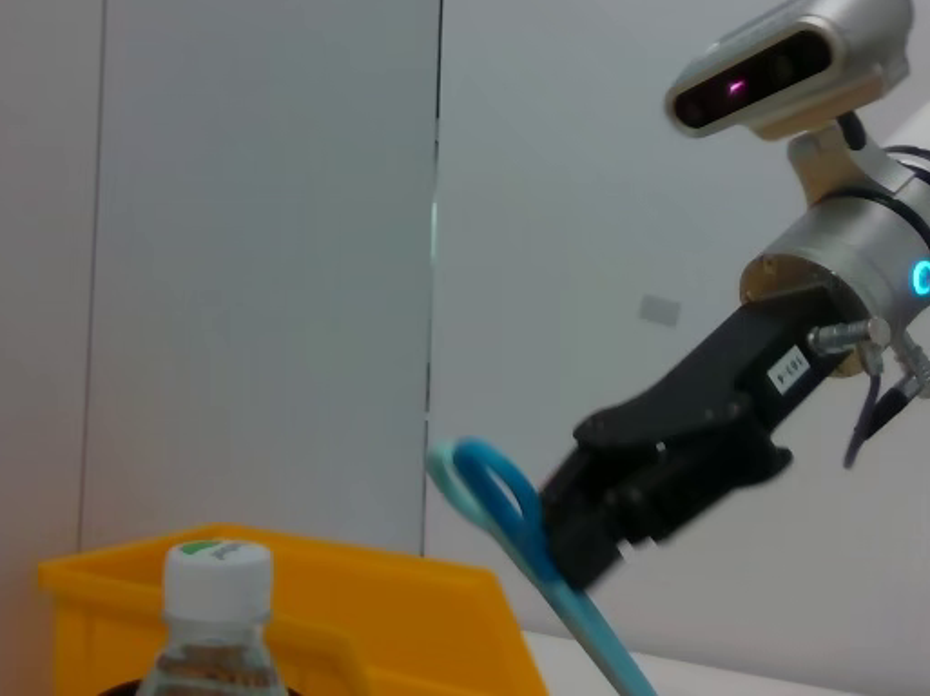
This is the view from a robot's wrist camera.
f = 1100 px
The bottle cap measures 3.0 cm across.
